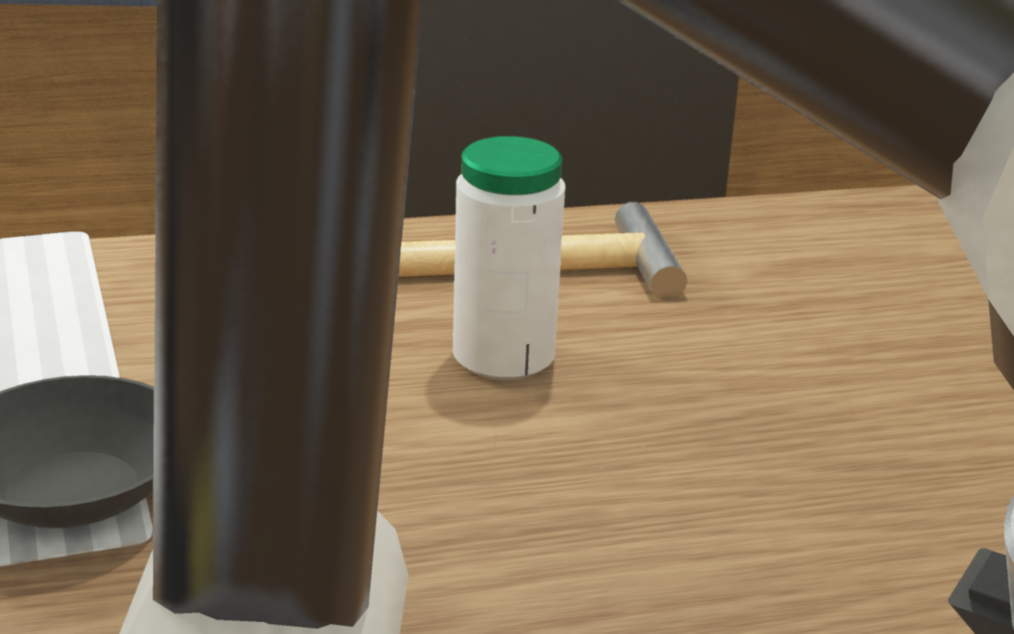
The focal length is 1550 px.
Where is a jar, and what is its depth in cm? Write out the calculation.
Pixel: (508, 257)
Endpoints: (506, 380), (511, 136)
Apparent size = sqrt((511 - 506)^2 + (380 - 136)^2) = 244 px
True size: about 15.2 cm
Depth = focal length * true size / apparent size = 1550 * 15.2 / 244 = 96.6 cm
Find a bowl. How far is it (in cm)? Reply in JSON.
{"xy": [74, 449], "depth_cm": 88.8}
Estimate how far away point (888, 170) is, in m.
2.999
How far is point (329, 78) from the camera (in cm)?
41.9
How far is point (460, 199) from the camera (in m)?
0.944
